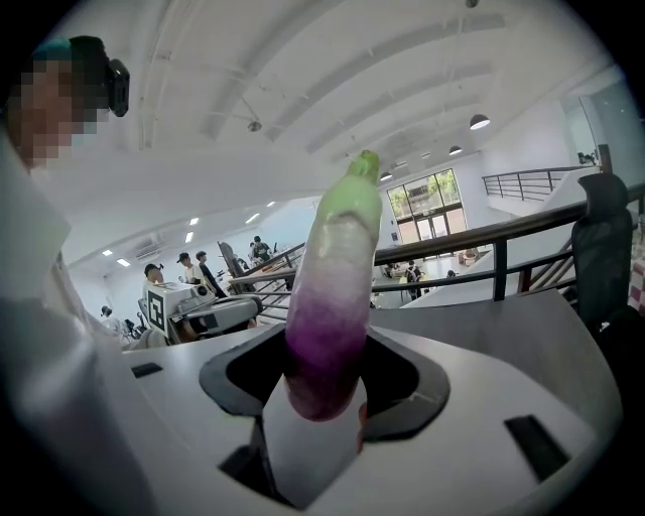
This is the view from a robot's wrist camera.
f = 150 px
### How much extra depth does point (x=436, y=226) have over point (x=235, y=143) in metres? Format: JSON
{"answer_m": 3.9}

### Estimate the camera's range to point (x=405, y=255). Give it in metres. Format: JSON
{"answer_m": 0.7}

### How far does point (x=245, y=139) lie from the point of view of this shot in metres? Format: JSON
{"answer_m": 2.5}

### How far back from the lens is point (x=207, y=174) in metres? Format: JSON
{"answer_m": 2.0}

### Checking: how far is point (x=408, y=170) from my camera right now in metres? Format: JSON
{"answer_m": 5.5}

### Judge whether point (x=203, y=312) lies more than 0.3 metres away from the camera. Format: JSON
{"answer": false}

